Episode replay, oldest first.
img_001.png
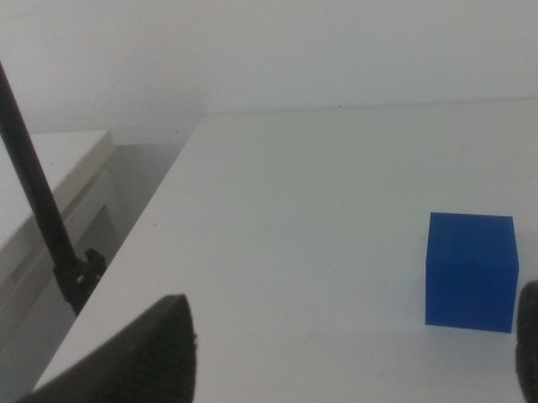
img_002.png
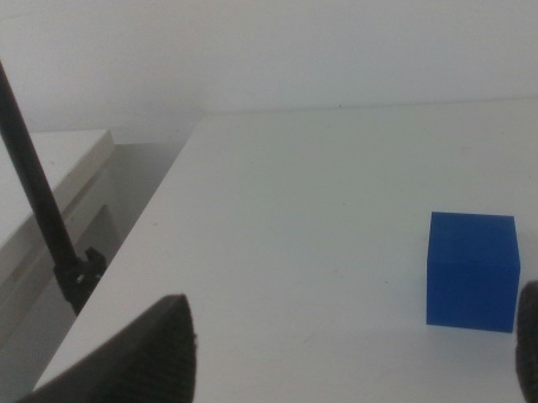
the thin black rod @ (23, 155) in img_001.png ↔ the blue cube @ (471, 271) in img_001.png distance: 34.5 cm
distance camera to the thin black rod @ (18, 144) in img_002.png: 41.1 cm
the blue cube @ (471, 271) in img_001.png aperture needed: 5.0 cm
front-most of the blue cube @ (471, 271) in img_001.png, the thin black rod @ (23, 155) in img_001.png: the blue cube
